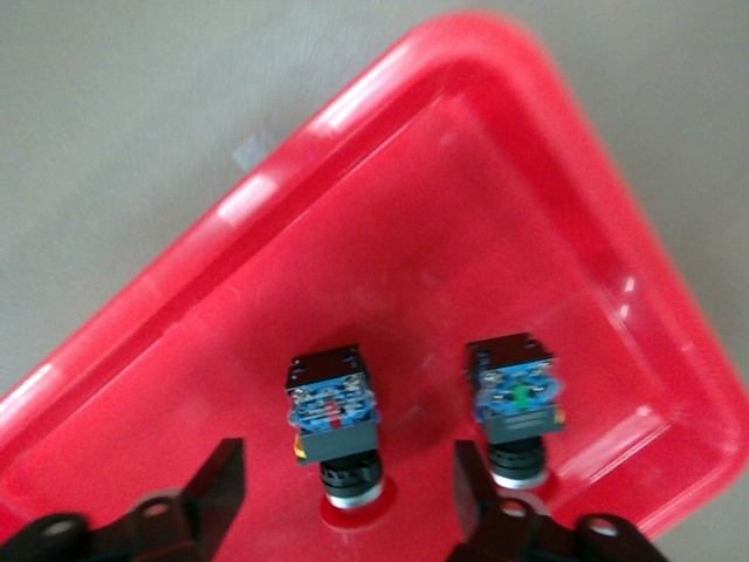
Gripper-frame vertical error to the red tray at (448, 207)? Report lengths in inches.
up: 3.7in
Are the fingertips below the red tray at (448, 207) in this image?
yes
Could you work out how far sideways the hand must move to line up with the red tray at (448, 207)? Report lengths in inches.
right: 1.6in
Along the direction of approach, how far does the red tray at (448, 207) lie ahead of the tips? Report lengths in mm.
43mm
